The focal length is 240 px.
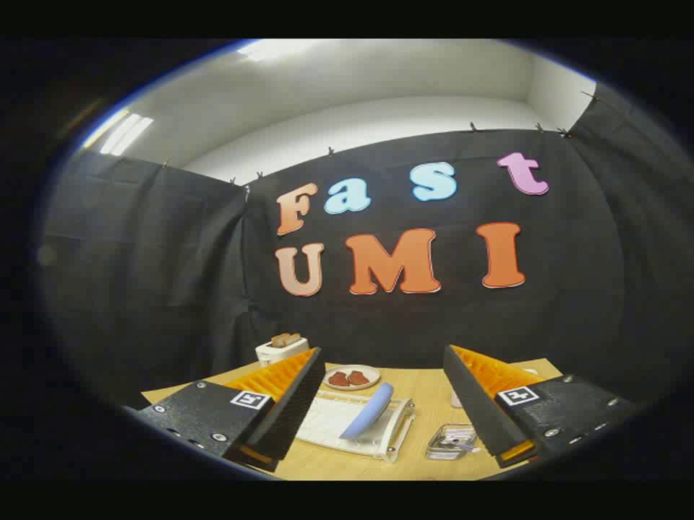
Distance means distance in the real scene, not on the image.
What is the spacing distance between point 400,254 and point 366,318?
0.31 m

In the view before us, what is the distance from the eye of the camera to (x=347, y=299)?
93.4 cm

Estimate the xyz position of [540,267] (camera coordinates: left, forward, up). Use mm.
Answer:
(-671, 626, -22)

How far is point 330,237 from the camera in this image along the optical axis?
986 mm

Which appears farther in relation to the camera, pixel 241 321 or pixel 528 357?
pixel 241 321

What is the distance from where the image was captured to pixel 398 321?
83.7 centimetres

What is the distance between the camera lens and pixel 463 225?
0.76m

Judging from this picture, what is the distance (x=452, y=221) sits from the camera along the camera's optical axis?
77.5cm

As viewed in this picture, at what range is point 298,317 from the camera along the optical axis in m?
1.04

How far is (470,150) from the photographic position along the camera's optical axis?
0.75m

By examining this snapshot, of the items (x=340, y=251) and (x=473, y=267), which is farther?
(x=340, y=251)

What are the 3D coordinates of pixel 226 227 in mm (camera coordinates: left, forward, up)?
(667, 1177, 210)

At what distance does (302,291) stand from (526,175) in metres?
1.09

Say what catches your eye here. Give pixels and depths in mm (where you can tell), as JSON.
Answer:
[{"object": "worktop", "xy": [427, 404], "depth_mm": 513}, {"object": "toaster", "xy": [281, 349], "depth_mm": 734}, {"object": "dish rack", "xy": [324, 424], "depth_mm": 455}, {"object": "basket", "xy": [450, 442]}]

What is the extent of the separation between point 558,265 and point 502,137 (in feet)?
2.07

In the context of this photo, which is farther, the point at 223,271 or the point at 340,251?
the point at 223,271

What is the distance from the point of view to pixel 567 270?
0.57 m

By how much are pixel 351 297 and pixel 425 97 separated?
146.4 cm
